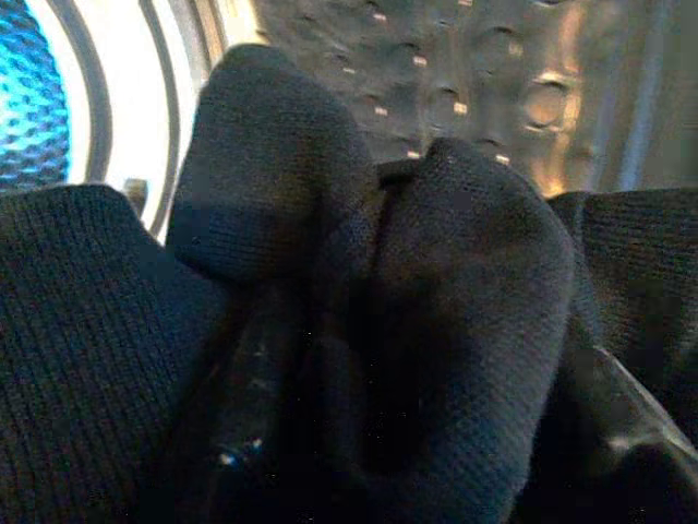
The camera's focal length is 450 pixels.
- what depth is the black garment near (458, 284) at
I need it in mm. Roughly is fine.
- 62 mm.
- What distance separates point (146, 266) from the camera, in mm? Roughly is fine.
- 78 mm.
- depth of point (590, 284)
I need it in mm. Roughly is fine.
- 84 mm.
- Which sits in front relative to the camera, point (470, 502) or point (371, 235)?
- Point (470, 502).
- How far away from the viewer does point (88, 231) sit, in mm? Roughly is fine.
- 74 mm.
- If I'm looking through this camera, how far away is point (569, 385), in mm? Roughly is fine.
- 61 mm.
- distance camera point (337, 137)
I need it in mm. Roughly is fine.
- 85 mm.
